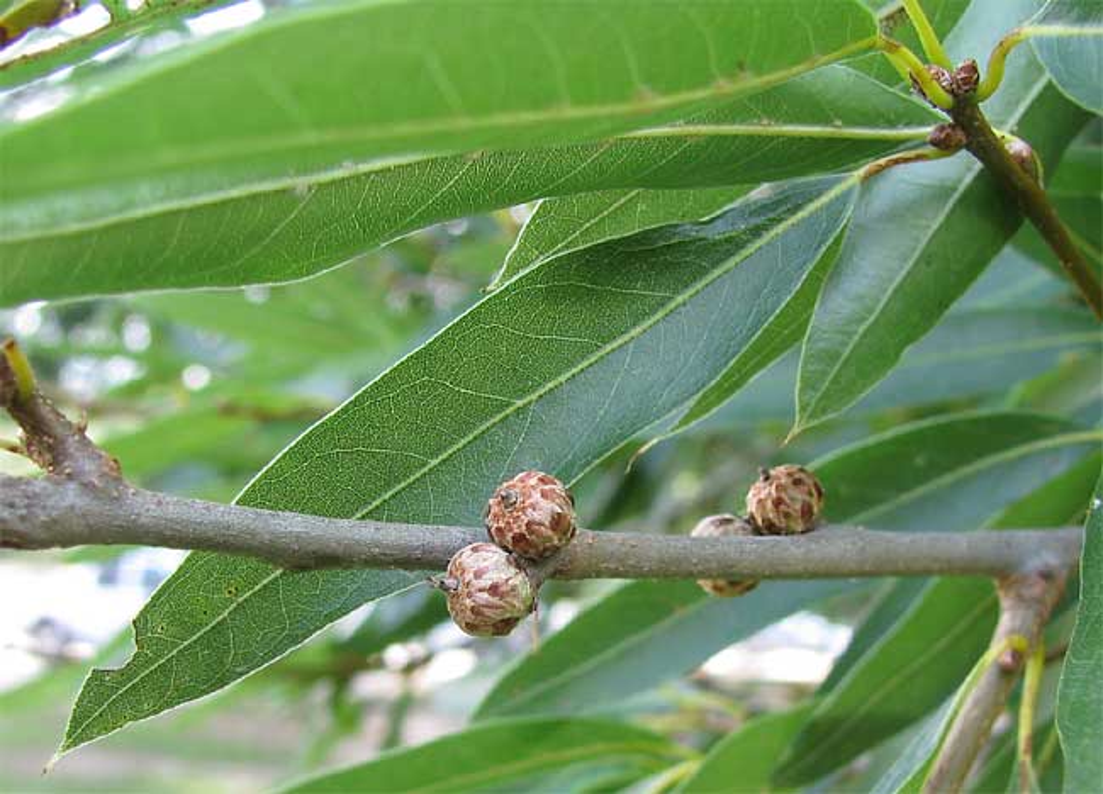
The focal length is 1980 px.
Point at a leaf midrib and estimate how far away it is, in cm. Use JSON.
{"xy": [484, 426], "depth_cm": 16.8}
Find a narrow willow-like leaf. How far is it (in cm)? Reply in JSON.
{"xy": [477, 430], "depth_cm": 16.8}
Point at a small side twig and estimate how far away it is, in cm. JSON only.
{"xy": [1025, 195], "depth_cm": 17.4}
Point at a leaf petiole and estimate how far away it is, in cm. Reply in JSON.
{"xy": [913, 70], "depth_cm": 16.0}
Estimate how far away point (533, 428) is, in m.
0.17
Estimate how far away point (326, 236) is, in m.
0.15
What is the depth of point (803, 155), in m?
0.16
